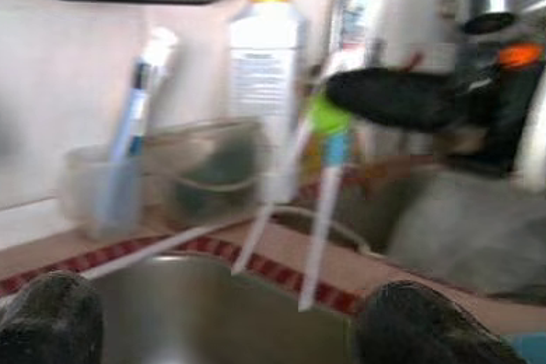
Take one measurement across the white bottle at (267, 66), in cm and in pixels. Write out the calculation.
True span ≈ 7.2 cm
Edges: (230, 66), (302, 67)
Span in pixels = √((302 − 230)² + (67 − 66)²) = 72 px
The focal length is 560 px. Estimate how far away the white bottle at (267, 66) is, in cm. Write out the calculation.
Distance from the camera = focal length × true span / span in pixels = 560 × 7.2 / 72 = 56.0 cm
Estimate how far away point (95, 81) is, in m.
0.538
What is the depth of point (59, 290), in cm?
9.3
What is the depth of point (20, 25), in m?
0.477
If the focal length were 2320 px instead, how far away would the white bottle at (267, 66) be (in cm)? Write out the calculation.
Distance from the camera = focal length × true span / span in pixels = 2320 × 7.2 / 72 = 232.0 cm
